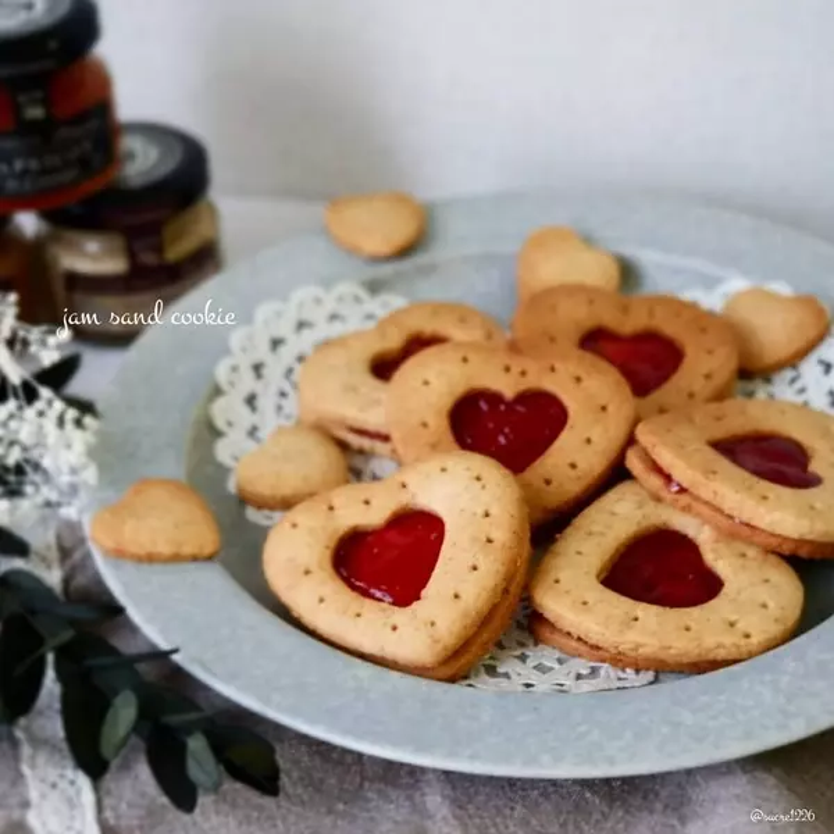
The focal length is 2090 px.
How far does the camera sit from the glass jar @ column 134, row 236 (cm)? Roughly 53.7 cm.
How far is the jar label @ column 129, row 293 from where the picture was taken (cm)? Roughly 54.4 cm.
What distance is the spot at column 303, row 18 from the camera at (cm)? Roughly 58.2 cm.
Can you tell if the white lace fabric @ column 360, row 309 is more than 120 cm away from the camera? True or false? False.
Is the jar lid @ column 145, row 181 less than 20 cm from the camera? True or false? False.
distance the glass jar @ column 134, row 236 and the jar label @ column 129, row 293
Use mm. Roughly 16 mm.
